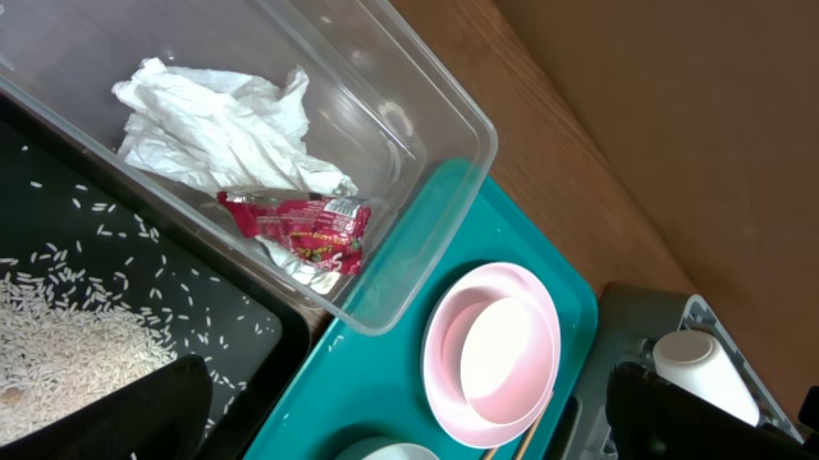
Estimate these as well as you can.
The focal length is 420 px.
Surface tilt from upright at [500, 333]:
81°
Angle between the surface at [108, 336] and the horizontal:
1°
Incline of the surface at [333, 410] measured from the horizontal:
1°
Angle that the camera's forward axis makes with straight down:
32°
